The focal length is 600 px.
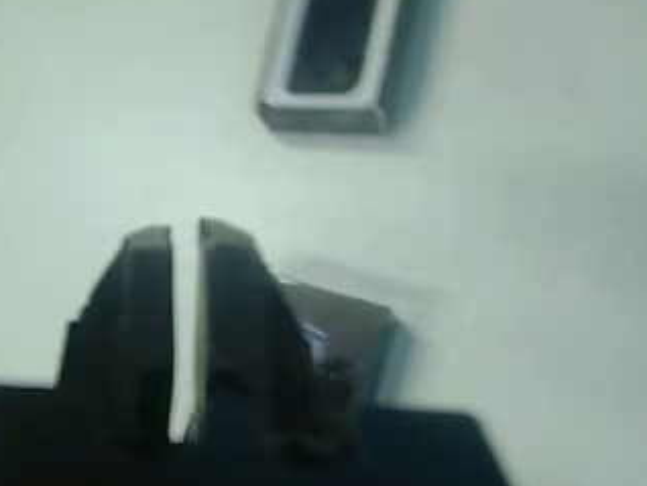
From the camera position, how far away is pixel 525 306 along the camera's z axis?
0.215 meters

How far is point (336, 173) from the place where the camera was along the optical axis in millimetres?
243

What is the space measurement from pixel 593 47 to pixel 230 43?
0.137 meters

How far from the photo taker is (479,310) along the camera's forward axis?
0.714 feet

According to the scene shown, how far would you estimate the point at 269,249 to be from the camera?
0.241 m

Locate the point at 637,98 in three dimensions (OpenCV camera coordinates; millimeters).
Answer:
(99, -46, 226)

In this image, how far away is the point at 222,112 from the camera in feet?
0.862

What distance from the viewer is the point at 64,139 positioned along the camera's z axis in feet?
0.922

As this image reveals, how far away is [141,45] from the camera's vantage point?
284 millimetres

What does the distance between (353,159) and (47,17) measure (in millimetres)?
190

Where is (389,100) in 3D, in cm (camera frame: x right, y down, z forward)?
(2.2, -5.1, 23.2)

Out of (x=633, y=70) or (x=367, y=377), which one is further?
(x=633, y=70)

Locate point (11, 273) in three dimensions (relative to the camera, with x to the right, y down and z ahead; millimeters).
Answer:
(-150, 14, 268)

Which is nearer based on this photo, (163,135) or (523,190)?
(523,190)

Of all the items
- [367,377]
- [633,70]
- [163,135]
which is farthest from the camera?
[163,135]

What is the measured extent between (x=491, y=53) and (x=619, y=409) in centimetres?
12.8

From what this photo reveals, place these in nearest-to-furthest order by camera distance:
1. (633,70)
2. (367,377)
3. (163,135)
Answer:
(367,377)
(633,70)
(163,135)

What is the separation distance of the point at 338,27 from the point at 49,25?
0.543ft

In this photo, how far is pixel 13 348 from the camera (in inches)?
10.11

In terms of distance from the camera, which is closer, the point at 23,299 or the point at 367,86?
the point at 367,86

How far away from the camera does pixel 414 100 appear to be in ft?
0.800
